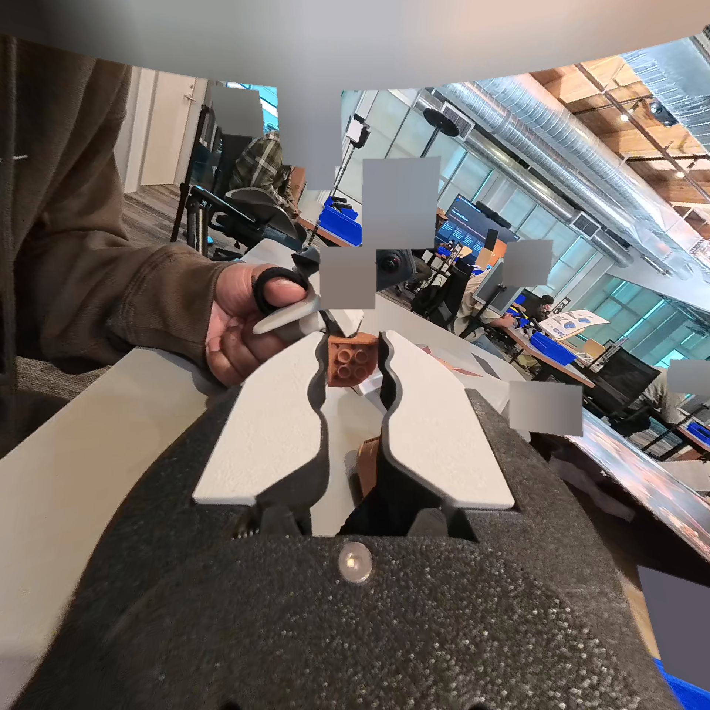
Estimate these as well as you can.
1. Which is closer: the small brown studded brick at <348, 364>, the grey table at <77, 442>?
the small brown studded brick
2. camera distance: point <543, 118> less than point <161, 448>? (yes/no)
no
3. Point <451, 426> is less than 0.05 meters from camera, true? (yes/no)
no
